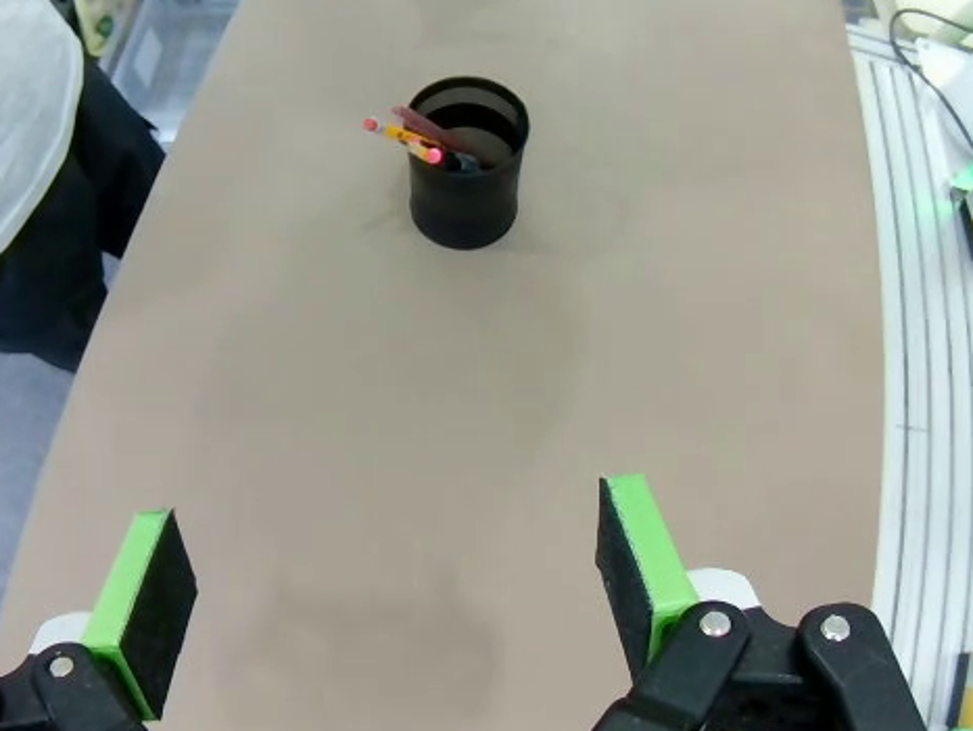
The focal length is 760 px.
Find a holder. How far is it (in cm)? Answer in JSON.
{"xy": [466, 184], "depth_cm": 47.8}
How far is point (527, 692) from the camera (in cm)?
42.6
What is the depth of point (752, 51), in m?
0.618
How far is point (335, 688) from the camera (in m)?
0.437
